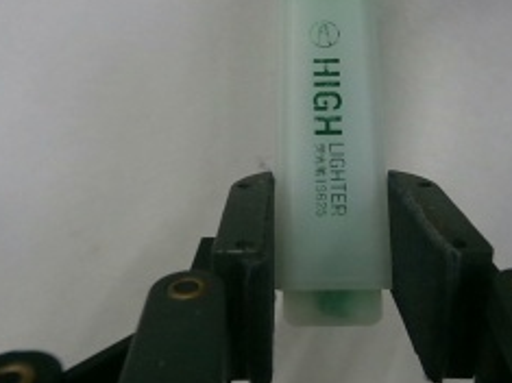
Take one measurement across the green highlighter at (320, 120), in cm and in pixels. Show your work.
True size: about 1.9 cm
Edges: (279, 121), (379, 119)
Apparent size = sqrt((379 - 279)^2 + (121 - 119)^2) = 100 px
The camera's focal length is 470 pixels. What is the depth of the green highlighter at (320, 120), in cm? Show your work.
Depth = focal length * true size / apparent size = 470 * 1.9 / 100 = 8.9 cm
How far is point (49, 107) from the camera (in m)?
0.163
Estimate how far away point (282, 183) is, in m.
0.089
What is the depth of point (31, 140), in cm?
15.8
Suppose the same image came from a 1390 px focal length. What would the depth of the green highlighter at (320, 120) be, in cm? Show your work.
Depth = focal length * true size / apparent size = 1390 * 1.9 / 100 = 26.4 cm
